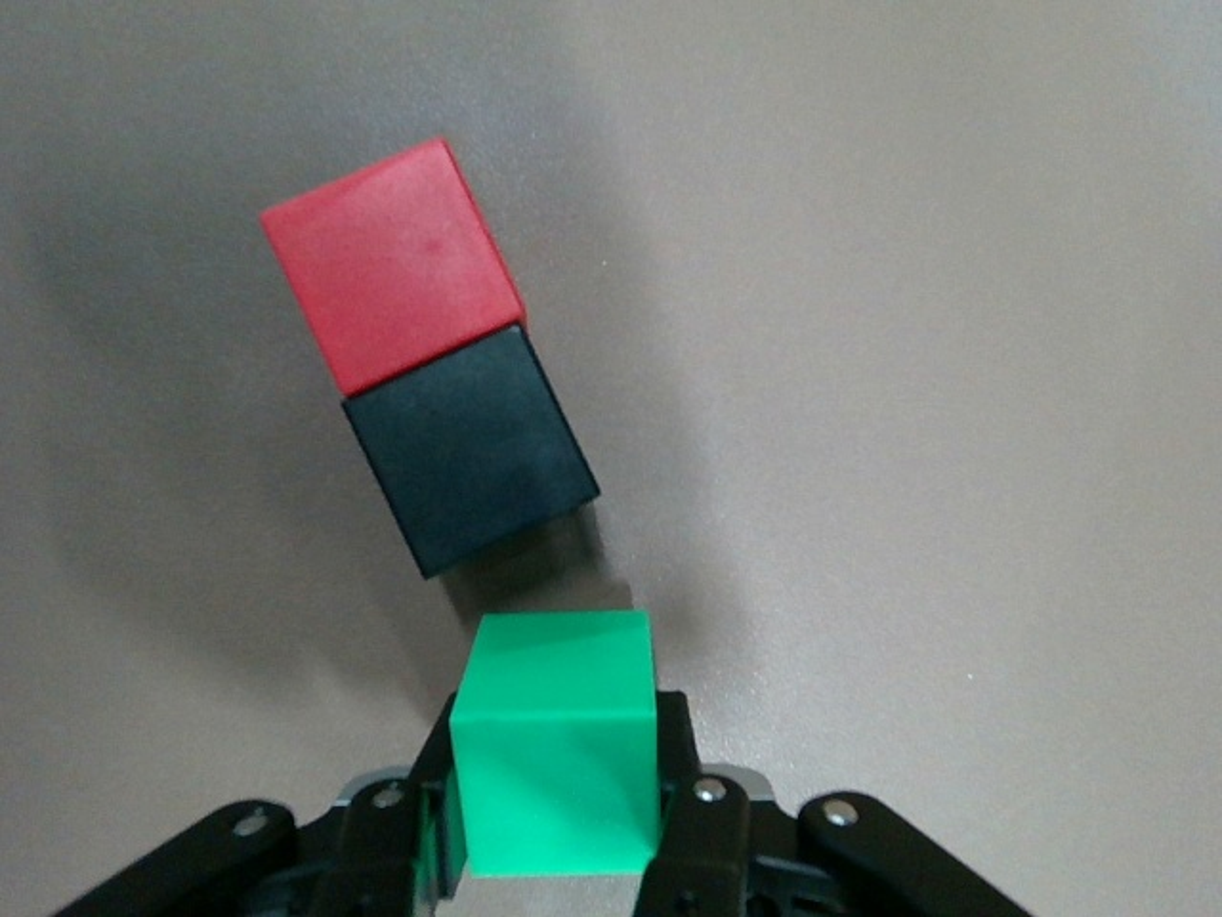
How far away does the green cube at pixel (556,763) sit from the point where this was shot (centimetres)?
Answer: Close to 12.5 cm.
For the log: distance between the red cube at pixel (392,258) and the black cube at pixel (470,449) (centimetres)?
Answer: About 3.5 cm apart.
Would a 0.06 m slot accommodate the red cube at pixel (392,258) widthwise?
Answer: Yes
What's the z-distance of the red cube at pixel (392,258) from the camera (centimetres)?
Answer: Depth: 12.4 cm.
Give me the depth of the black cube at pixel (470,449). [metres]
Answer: That's 0.127 m.
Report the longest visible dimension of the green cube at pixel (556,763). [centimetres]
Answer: 4.9 cm end to end.
